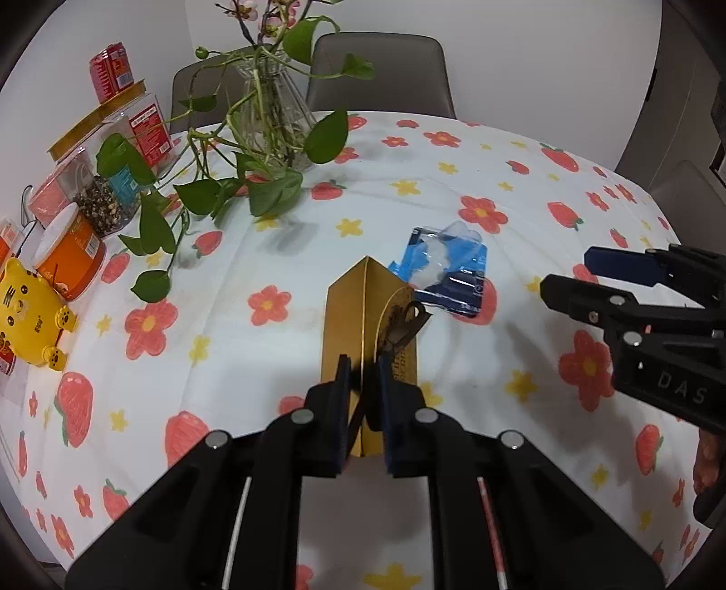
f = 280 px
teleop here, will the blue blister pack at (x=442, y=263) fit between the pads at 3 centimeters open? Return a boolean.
False
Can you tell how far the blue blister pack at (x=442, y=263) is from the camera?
~0.218 meters
